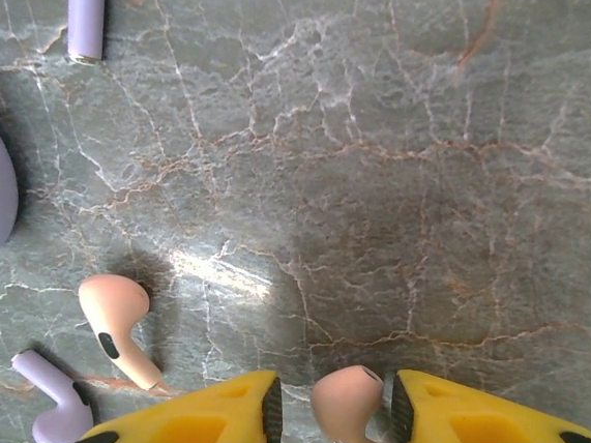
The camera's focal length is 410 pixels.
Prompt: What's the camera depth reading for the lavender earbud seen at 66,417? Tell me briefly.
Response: Estimated at 11.3 centimeters.

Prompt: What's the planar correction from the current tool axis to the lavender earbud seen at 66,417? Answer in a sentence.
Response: The move is 7.6 centimeters left and 2.3 centimeters down.

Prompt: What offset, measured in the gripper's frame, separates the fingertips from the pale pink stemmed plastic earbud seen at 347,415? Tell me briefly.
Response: Roughly 0.2 centimeters right, 0.0 centimeters down and 0.8 centimeters back.

